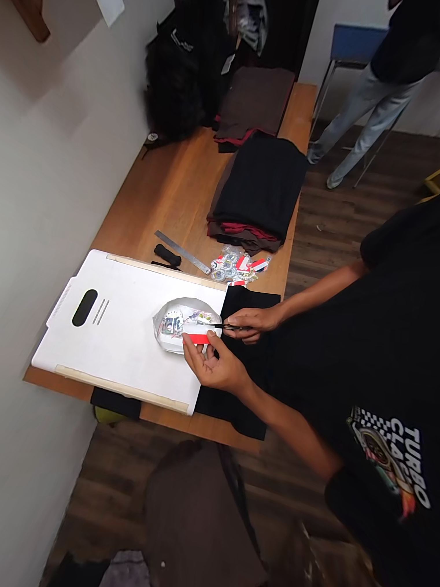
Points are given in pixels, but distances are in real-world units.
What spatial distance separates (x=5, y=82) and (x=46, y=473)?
201.1 cm

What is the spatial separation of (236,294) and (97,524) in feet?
5.722

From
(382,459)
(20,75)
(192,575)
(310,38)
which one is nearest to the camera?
(382,459)

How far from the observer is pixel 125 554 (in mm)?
1149

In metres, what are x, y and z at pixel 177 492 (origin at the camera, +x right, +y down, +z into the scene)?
(-0.173, 0.808, 0.766)

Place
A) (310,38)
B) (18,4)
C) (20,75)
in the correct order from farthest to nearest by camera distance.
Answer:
(310,38) → (20,75) → (18,4)

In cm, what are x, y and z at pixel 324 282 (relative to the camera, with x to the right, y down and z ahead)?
(24.2, -2.5, 43.9)

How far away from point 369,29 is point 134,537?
3.958 meters

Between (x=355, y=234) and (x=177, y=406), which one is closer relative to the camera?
(x=177, y=406)

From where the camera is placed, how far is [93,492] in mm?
1236

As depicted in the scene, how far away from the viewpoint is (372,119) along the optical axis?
1.492 metres

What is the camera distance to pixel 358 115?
4.998ft

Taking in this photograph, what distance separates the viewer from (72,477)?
1.294 m

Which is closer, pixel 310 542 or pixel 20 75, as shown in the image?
pixel 20 75

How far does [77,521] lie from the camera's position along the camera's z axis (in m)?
1.196

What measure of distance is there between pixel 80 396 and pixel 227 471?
695 millimetres

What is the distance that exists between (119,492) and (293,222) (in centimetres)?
194.9

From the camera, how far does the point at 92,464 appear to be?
1.282 meters

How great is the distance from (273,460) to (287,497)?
0.646 ft

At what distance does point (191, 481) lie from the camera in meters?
0.783

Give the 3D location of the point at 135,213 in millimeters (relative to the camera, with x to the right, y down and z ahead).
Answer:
(-389, -367, 866)

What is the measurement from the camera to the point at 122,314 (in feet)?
1.980
